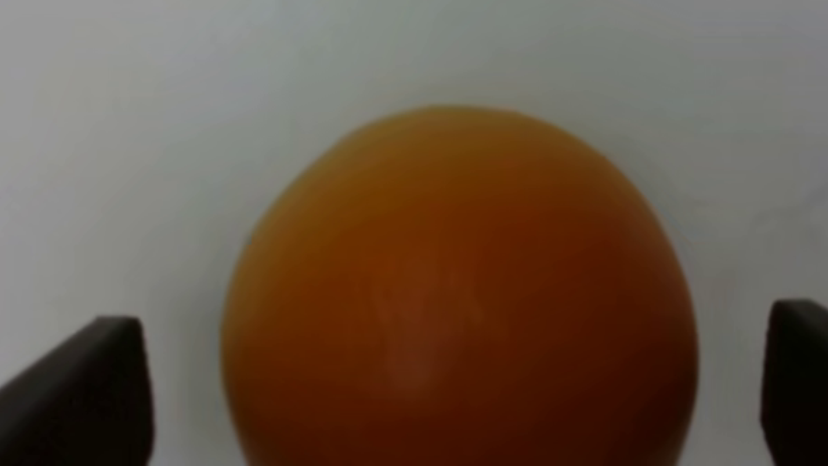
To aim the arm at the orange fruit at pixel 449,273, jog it 2 mm to the left and 23 mm up.
